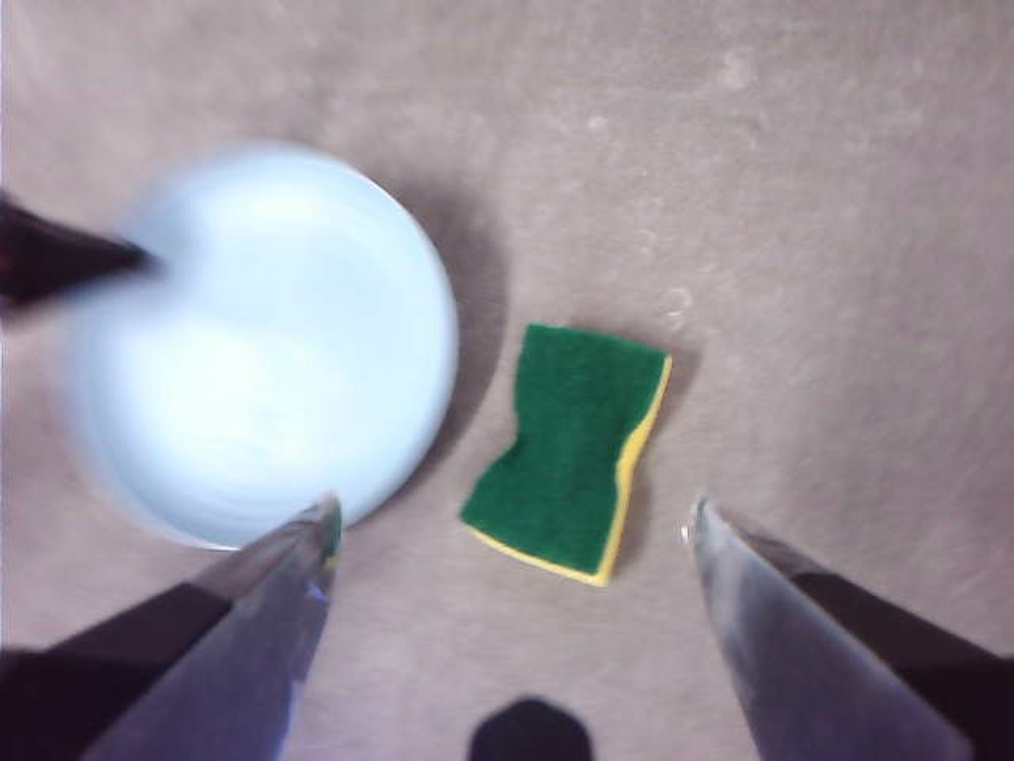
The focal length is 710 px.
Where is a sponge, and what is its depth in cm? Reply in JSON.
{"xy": [571, 449], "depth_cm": 30.5}
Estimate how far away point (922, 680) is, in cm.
7.2
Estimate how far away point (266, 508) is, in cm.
37.3
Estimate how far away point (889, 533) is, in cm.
28.2
